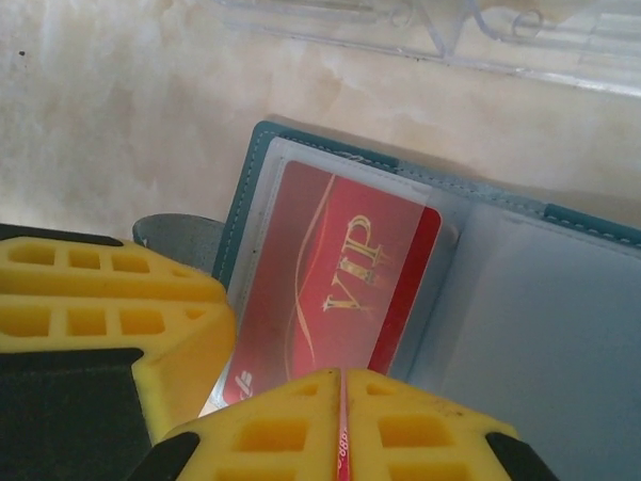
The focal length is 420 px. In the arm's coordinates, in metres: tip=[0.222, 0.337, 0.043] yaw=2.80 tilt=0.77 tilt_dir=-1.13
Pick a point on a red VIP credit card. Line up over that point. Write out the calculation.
Red VIP credit card: at (347, 249)
Where the gripper would land: (388, 367)
Gap right in the image ≈ -0.012 m
Gap up in the image ≈ 0.031 m
Image right, in the arm's axes = (cos(yaw), sin(yaw)) = (cos(2.80), sin(2.80)) = (-0.942, 0.335)
Image up, in the arm's axes = (-sin(yaw), cos(yaw)) = (-0.335, -0.942)
Move = gap right × image right + gap up × image up = -0.012 × (-0.942, 0.335) + 0.031 × (-0.335, -0.942) = (0.001, -0.033) m
Goal = tip + move = (0.222, 0.337) + (0.001, -0.033) = (0.223, 0.304) m
Length of the move = √(0.001² + (-0.033)²) = 0.033 m
Lined up before moving (within 0.02 m)? 0.033 ≥ 0.02, so no
